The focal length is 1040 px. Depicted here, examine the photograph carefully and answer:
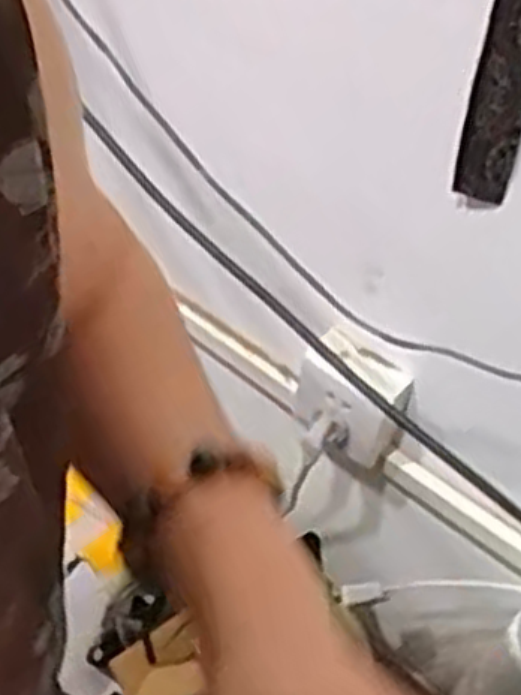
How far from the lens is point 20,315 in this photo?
28.5cm

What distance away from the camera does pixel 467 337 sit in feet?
2.587

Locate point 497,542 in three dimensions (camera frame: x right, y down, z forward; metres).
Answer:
(0.198, 0.164, 0.888)

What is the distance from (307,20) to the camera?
0.744 metres

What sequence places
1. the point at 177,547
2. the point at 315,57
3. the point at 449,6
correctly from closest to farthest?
the point at 177,547
the point at 449,6
the point at 315,57

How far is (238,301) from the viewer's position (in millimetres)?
926

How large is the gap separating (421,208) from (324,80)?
0.382ft

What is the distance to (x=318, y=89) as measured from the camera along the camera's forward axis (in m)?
0.760

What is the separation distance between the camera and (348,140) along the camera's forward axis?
765 mm

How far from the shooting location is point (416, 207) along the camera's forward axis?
76.2 cm

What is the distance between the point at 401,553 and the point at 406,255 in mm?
336

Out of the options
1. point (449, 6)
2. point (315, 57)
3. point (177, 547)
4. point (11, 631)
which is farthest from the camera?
point (315, 57)

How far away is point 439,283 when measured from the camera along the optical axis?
2.578 ft

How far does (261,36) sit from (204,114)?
83 mm

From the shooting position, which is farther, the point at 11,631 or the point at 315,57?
the point at 315,57

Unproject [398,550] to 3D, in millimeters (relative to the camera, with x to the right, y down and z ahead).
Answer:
(131, 192, 999)

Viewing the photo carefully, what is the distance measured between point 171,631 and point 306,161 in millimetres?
404

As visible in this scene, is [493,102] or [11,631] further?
[493,102]

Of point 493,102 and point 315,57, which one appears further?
point 315,57

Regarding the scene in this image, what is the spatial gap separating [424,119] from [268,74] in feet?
0.441

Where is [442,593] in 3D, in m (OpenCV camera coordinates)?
(0.166, 0.225, 0.966)

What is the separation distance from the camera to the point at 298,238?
2.727 ft

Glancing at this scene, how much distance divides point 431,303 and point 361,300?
6.4 centimetres
